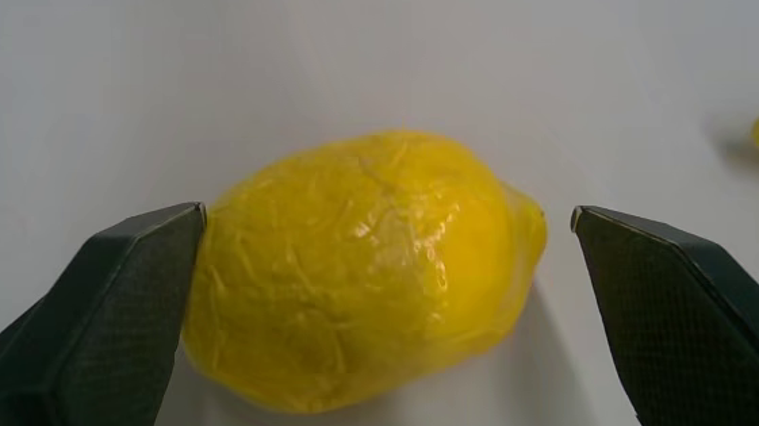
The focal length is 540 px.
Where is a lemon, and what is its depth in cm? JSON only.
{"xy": [368, 263], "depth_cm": 8.4}
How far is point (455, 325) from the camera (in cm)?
8.7
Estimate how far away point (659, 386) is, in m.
0.073
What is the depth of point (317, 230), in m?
0.087
